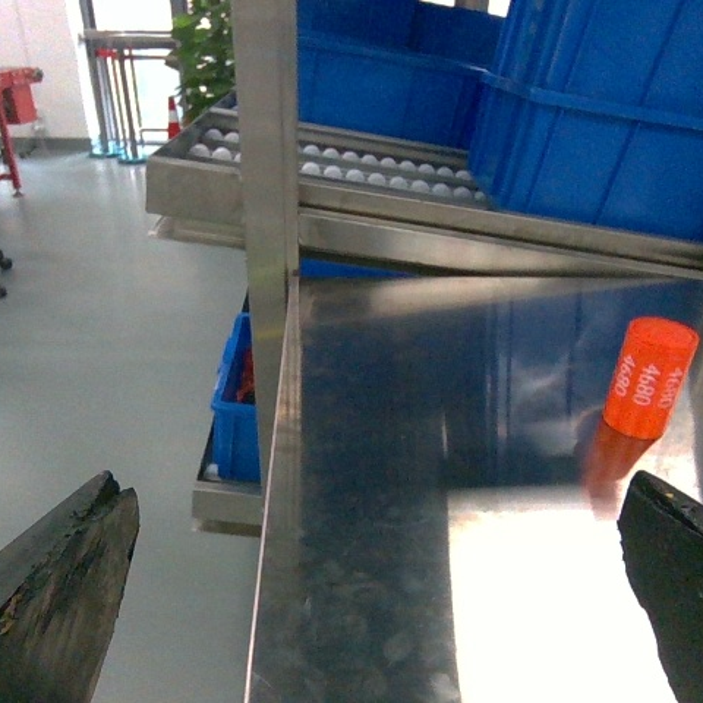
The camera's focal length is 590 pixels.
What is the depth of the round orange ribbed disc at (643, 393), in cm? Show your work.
Actual size ≈ 9.4 cm
Endpoints: (629, 436), (668, 319)
Apparent size = √((668 − 629)² + (436 − 319)²) = 123 px
Distance = focal length × actual size ÷ apparent size = 590 × 9.4 ÷ 123 = 45.1 cm
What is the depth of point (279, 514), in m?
0.379
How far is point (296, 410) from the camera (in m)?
0.489
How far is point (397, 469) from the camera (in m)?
0.424
